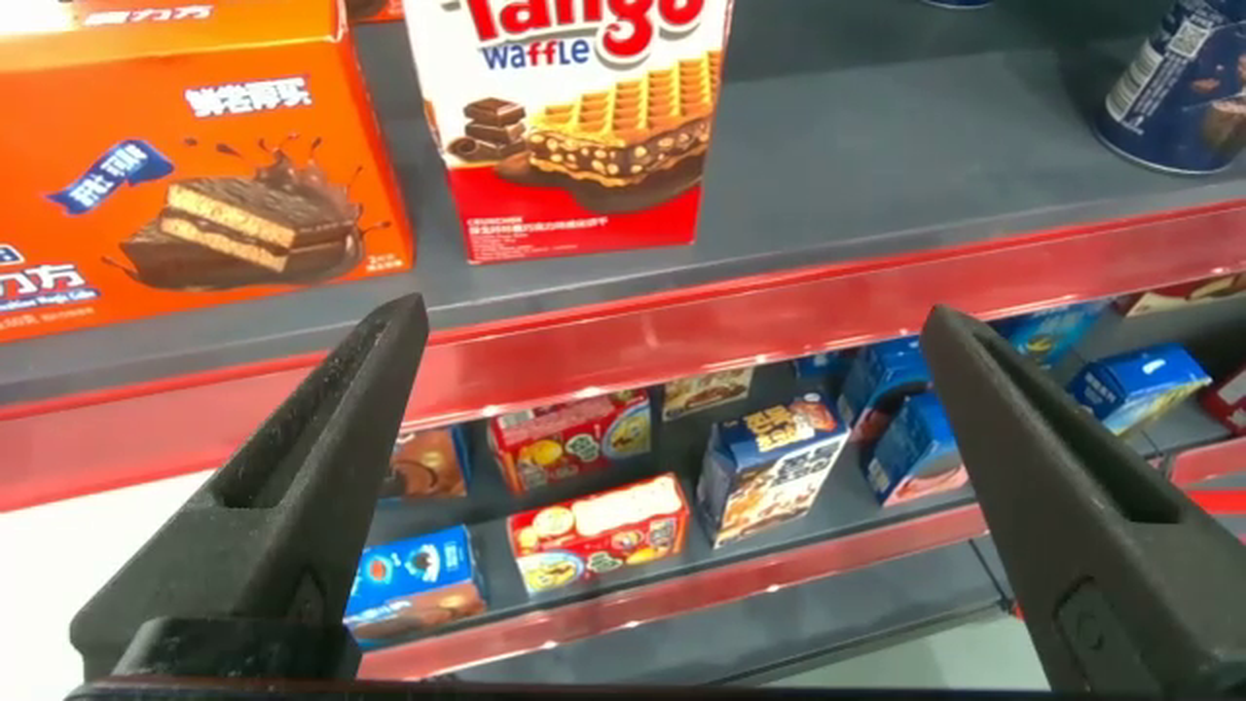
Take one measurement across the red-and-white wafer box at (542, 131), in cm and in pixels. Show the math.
True size ≈ 9.5 cm
Endpoints: (433, 131), (711, 131)
Size in pixels = 711 - 433 = 278 px
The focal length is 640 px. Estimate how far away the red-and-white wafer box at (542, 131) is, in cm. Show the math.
Distance = focal length · true size / size in pixels = 640 · 9.5 / 278 = 21.9 cm
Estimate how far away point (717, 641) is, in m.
0.814
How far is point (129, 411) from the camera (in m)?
0.231
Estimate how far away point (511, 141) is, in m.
0.215
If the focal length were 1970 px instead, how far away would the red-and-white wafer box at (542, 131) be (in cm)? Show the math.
Distance = focal length · true size / size in pixels = 1970 · 9.5 / 278 = 67.3 cm
